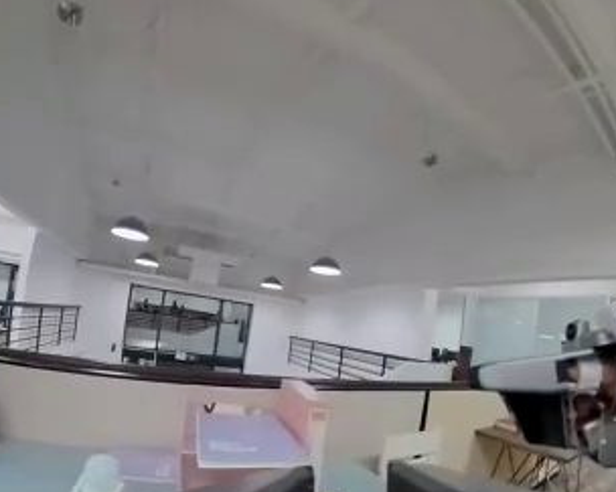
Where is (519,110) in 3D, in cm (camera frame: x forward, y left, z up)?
(270.0, -210.6, 150.5)

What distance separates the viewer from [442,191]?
4.552 meters

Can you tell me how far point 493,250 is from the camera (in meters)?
3.748

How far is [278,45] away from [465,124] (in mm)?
2070

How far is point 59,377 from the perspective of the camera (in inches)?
29.02

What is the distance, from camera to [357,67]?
9.093ft

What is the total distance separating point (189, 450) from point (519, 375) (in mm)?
486

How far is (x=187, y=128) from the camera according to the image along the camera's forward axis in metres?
3.782

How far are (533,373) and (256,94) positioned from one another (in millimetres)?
3597

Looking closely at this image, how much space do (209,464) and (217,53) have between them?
3.305 meters

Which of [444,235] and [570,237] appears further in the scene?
[444,235]

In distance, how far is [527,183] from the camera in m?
3.492

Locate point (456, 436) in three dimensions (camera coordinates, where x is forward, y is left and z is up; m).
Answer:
(1.367, -0.846, -1.054)

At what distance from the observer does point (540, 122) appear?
2.732 meters

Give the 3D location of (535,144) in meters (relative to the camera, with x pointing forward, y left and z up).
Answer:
(3.052, -2.604, 1.319)

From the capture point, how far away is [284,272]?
658.2cm

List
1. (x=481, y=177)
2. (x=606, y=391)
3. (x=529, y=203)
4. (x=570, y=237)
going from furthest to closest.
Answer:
(x=481, y=177)
(x=529, y=203)
(x=570, y=237)
(x=606, y=391)

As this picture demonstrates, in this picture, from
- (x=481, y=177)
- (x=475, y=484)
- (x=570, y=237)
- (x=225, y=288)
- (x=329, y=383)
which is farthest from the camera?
(x=225, y=288)

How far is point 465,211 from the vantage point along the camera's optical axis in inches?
166.18

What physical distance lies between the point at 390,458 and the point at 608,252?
11.310 ft

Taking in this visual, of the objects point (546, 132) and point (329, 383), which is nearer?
point (329, 383)

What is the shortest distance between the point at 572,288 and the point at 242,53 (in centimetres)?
542.7

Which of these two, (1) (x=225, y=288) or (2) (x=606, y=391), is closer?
(2) (x=606, y=391)
